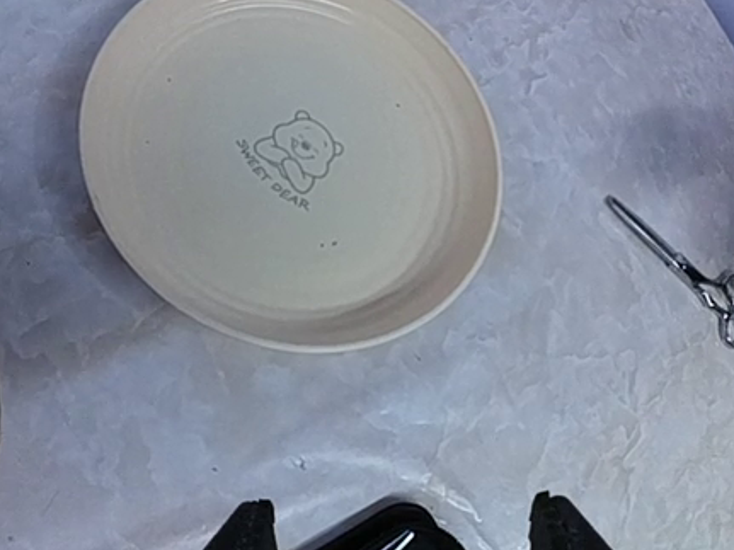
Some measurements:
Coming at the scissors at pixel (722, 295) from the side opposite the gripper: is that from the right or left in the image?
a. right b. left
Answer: a.
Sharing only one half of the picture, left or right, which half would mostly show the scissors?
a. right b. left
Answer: a.
